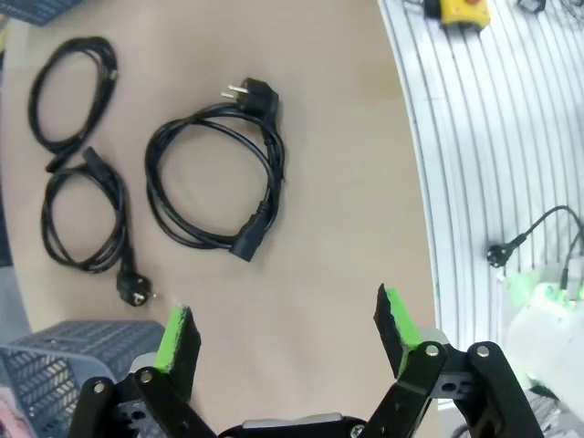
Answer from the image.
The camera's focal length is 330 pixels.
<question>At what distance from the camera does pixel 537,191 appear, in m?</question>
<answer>The camera is 0.438 meters from pixel 537,191.</answer>
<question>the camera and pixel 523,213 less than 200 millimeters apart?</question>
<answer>Nope.</answer>
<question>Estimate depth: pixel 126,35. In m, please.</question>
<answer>0.339 meters or so.</answer>
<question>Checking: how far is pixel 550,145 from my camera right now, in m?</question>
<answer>I'd say 0.427 meters.</answer>
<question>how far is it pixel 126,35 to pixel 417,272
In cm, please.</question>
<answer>It comes to 45.4 centimeters.</answer>
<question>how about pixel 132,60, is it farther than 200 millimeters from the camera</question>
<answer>Yep.</answer>
